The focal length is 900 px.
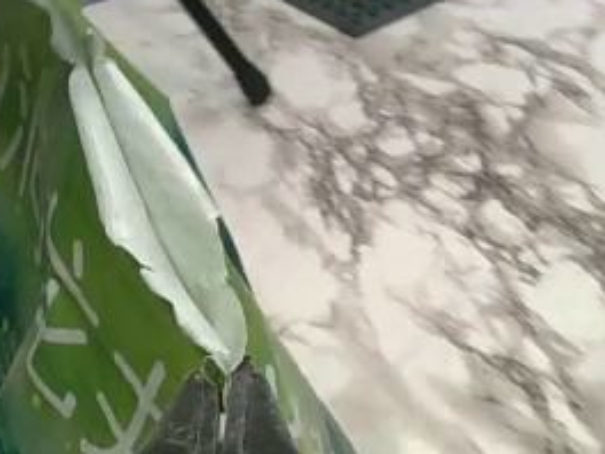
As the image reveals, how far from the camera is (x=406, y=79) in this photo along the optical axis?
609 mm

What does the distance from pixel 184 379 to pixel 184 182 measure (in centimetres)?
3.6

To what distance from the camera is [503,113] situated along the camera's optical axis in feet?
1.878

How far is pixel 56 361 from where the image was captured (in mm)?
180

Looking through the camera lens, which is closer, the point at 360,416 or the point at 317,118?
the point at 360,416

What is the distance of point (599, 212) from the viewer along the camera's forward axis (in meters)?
0.494

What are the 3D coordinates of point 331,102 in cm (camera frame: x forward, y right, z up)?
(59.1, 1.8, 8.0)

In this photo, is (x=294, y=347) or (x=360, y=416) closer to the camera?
(x=360, y=416)

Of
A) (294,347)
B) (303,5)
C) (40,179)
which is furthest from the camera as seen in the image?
(303,5)

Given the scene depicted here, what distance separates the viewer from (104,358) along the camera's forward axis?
0.167 meters

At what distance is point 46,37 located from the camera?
0.173m

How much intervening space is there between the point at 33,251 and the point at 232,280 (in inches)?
2.12

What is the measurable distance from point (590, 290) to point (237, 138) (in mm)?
232

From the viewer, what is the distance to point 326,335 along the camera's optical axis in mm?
432

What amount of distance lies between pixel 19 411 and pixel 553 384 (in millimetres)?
276

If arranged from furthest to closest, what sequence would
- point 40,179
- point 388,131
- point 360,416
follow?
point 388,131
point 360,416
point 40,179

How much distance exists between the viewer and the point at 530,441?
38.0 centimetres

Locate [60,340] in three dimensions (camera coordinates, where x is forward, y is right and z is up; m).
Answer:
(0.177, -0.048, -0.023)

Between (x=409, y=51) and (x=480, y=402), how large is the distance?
1.021 feet

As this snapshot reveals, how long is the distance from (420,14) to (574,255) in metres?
0.275

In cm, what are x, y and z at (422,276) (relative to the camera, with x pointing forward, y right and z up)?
(46.1, 6.1, -2.6)

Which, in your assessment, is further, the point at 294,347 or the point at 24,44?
the point at 294,347

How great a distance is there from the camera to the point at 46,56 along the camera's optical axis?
0.175m
